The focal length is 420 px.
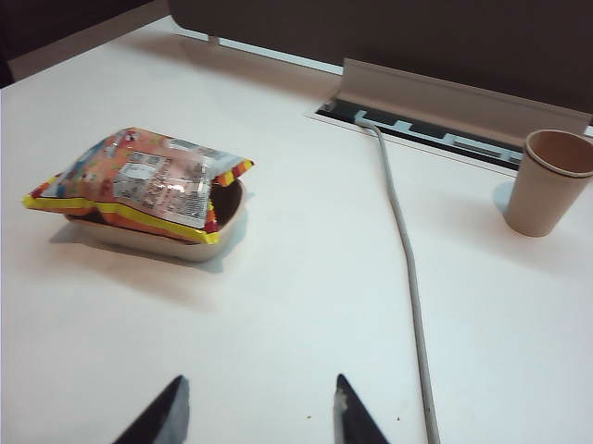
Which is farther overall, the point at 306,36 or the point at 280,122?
the point at 306,36

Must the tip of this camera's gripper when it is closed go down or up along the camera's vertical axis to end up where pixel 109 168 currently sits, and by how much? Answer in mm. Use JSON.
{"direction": "up", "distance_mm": 87}

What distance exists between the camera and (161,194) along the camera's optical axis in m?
0.39

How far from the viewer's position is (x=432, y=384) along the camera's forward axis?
35.0cm

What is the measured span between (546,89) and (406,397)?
0.49 m

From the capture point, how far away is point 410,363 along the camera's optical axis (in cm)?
36.4

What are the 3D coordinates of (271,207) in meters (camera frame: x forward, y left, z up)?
(0.512, 0.038, 0.016)

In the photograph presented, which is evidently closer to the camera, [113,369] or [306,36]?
[113,369]

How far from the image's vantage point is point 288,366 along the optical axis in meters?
0.36

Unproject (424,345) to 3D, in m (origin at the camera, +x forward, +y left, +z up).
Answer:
(0.374, -0.109, -0.111)

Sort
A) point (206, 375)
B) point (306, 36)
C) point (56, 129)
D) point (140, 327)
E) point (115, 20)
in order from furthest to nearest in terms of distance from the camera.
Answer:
point (115, 20) > point (306, 36) > point (56, 129) > point (140, 327) > point (206, 375)

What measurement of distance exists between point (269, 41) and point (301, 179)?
14.61 inches

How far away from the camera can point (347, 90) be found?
2.374 ft

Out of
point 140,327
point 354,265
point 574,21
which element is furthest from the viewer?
point 574,21

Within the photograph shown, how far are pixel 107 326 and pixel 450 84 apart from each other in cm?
55.8

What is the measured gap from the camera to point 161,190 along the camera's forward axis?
15.47 inches

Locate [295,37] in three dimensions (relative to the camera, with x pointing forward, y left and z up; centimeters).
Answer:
(75.2, 1.2, 32.7)

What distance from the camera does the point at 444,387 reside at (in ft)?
1.14

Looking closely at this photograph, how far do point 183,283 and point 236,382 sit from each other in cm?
12.3

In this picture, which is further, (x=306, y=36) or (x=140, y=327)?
(x=306, y=36)

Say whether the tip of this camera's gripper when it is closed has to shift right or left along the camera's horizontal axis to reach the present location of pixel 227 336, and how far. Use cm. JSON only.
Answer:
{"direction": "left", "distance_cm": 5.9}

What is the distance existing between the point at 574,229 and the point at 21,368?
0.58 meters

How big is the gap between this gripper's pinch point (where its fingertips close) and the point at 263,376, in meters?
0.28

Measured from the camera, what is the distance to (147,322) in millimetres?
394

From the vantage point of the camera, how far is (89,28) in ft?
10.30

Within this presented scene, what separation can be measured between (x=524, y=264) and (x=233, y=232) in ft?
1.04

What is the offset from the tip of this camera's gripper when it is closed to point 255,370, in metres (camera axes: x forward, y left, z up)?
(0.264, 0.031, -0.091)
